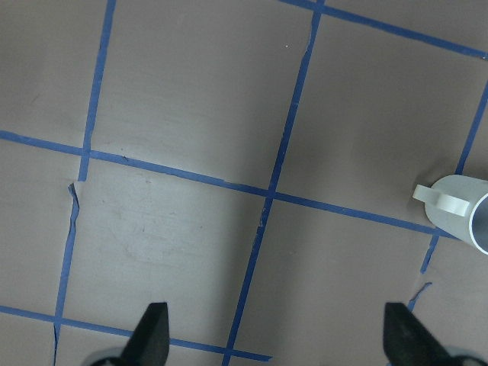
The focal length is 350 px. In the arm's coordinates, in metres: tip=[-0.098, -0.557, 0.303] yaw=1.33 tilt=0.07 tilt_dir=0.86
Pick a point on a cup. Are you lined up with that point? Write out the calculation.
Cup: pixel (456, 202)
Spot straight below the gripper: (242, 194)
Offset right in the picture ≈ 0.236 m
Offset up in the picture ≈ -0.003 m
Picture right, in the arm's axes = (cos(yaw), sin(yaw)) = (cos(1.33), sin(1.33)) = (0.238, 0.971)
Picture up, in the arm's axes = (-sin(yaw), cos(yaw)) = (-0.971, 0.238)
Move = offset right · picture right + offset up · picture up = 0.236 · (0.238, 0.971) + (-0.003) · (-0.971, 0.238) = (0.059, 0.228) m
New position = tip + move = (-0.098, -0.557) + (0.059, 0.228) = (-0.039, -0.329) m
Length of the move = √(0.059² + 0.228²) = 0.236 m
Lined up (within 0.02 m)? 0.236 ≥ 0.02, so no
